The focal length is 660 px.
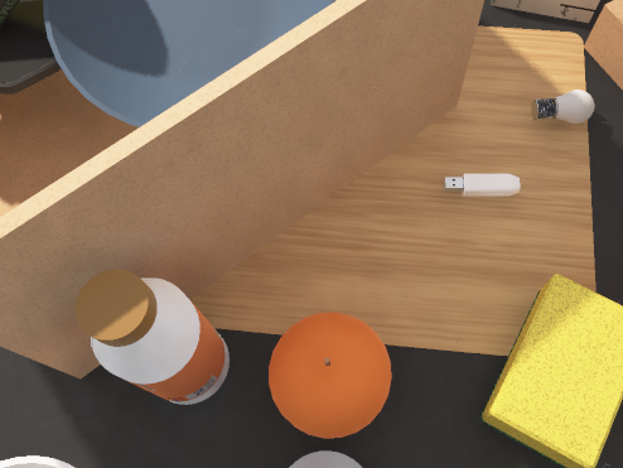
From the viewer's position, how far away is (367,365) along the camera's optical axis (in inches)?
13.37

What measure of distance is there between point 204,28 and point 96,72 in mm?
71

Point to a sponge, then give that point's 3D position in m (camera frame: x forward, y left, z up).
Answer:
(566, 374), at (0.350, -0.136, -0.075)

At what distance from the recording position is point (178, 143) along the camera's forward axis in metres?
0.277

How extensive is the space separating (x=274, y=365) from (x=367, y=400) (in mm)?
52

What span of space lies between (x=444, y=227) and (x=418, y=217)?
0.71 inches

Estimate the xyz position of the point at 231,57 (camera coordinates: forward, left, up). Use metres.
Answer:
(0.408, 0.049, 0.109)

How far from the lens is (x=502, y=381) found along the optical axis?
35.9 centimetres

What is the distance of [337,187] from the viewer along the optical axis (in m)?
0.430

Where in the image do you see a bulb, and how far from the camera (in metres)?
(565, 107), 0.429 metres

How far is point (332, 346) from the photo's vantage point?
0.340 meters

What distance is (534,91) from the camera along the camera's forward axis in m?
0.455

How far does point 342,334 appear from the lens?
344 mm

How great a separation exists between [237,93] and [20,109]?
263 mm

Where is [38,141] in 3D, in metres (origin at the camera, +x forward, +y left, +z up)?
(0.461, 0.187, 0.063)

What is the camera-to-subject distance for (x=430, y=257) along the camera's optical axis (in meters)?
0.417
